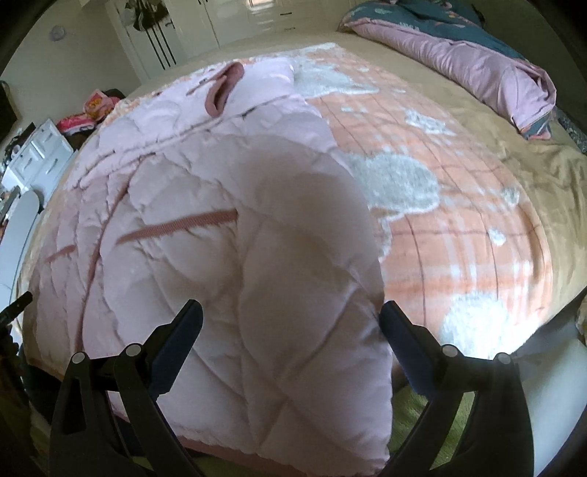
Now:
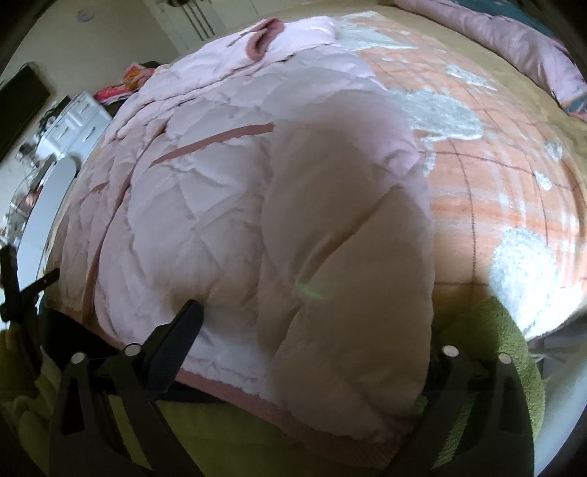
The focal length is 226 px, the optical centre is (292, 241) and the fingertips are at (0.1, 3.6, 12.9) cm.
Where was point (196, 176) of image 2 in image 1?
[169, 268]
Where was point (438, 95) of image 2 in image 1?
[397, 157]
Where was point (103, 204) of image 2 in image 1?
[75, 273]
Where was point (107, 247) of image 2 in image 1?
[89, 324]
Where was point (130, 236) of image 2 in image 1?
[113, 320]
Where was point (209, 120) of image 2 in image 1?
[173, 194]
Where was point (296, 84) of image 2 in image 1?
[258, 159]
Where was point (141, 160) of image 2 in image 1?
[108, 228]
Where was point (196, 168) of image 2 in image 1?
[167, 257]
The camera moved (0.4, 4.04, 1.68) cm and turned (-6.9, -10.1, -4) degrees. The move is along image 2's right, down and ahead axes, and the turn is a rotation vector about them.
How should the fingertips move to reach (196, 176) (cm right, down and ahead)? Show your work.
Match in image 1: (169, 268)
Lens distortion: too large to triangulate
Estimated depth ≈ 13.8 cm
Right of the camera ≈ -6.4 cm
Down from the camera ≈ -4.4 cm
From the fingertips = (right, down, depth) - fingertips = (-6.4, -4.4, 13.8) - (0.1, 3.6, 12.9) = (-6.5, -8.0, 0.9) cm
Between the fingers? no
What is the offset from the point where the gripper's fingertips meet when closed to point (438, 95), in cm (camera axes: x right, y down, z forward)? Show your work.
Match in image 1: (397, 157)
Lens distortion: too large to triangulate
Estimated depth ≈ 14.2 cm
Right of the camera ≈ 13.5 cm
Down from the camera ≈ -13.4 cm
From the fingertips = (right, down, depth) - fingertips = (13.5, -13.4, 14.2) - (0.1, 3.6, 12.9) = (13.4, -17.0, 1.3) cm
Between the fingers? no
